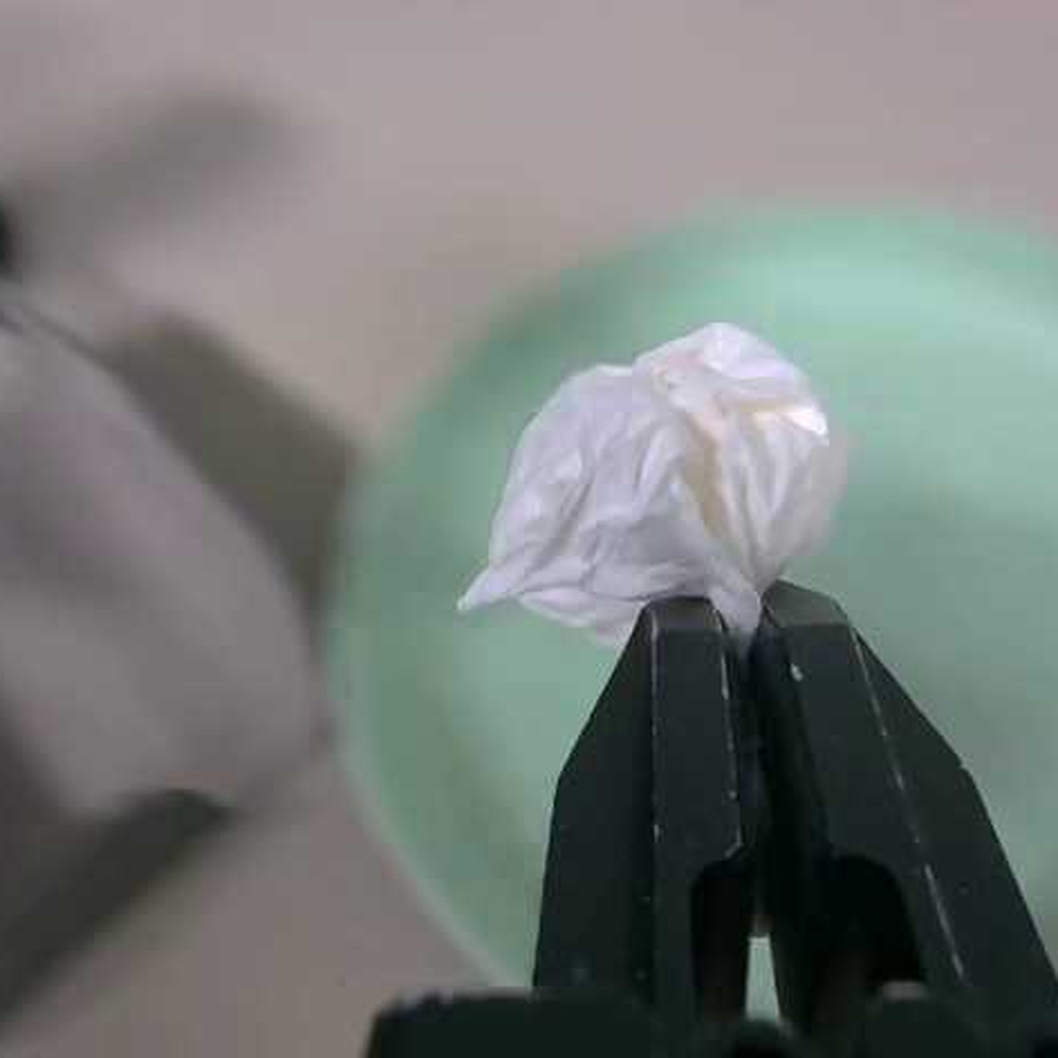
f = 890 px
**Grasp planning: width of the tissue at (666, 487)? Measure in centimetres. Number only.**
3.7

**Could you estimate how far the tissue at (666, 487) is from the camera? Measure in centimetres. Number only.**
9.4

